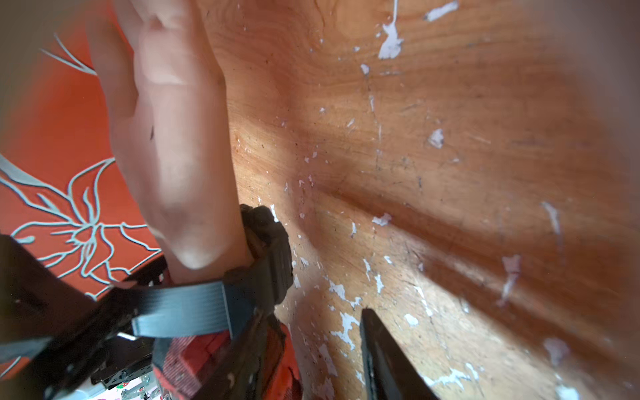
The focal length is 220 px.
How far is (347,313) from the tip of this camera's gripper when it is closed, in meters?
0.06

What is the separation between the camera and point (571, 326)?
0.07 m

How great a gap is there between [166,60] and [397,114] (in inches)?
3.75

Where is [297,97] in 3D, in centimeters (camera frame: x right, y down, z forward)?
(-1.0, -5.9, 14.6)

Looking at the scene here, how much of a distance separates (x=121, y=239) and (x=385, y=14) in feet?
2.37

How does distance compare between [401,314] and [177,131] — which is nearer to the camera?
[177,131]

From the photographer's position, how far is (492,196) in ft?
0.27

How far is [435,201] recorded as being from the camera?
0.318ft

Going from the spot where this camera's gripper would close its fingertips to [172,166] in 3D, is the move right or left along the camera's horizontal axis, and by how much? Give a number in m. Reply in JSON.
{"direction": "left", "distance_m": 0.053}

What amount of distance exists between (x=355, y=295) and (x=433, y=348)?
4.6 cm

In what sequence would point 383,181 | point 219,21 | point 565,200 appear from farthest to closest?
point 219,21, point 383,181, point 565,200

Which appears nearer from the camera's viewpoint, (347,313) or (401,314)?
(401,314)

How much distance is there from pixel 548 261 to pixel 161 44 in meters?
0.15

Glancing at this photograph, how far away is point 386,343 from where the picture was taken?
0.07m

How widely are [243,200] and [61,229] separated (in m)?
0.55

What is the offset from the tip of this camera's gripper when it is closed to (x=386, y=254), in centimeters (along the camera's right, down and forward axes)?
(3.9, -2.1, 2.4)

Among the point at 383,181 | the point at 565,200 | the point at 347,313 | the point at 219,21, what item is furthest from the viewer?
the point at 219,21

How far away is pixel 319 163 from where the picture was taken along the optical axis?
0.470 ft

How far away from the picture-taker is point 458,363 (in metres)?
0.10

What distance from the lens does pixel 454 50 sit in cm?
8.3

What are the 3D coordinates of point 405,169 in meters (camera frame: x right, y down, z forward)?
(0.043, -0.011, 0.104)

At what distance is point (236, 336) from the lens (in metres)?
0.09

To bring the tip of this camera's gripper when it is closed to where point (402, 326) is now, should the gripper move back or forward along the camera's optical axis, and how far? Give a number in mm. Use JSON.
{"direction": "forward", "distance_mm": 25}

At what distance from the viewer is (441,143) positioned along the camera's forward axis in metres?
0.09

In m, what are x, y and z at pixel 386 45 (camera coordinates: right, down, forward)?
(0.033, -0.062, 0.100)

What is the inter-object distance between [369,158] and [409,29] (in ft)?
0.17

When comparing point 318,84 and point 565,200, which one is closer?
point 565,200
